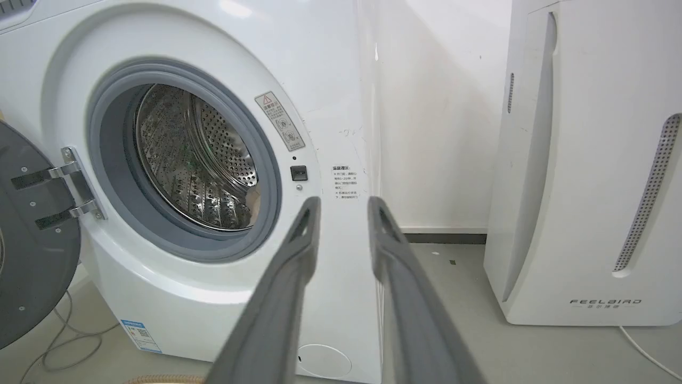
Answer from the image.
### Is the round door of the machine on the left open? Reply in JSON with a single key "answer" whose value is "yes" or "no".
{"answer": "yes"}

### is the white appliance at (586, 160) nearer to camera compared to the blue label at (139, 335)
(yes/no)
yes

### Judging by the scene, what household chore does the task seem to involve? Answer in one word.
Laundry

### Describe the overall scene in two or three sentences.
A white front-loading washing machine stands on the left with its round door swung open, showing a perforated metal drum. On the right is a white appliance with a dark vertical grille and the word FEELBIRD on it, standing on a pale floor by a white wall. Two grey gripper fingers reach into the view from the bottom.

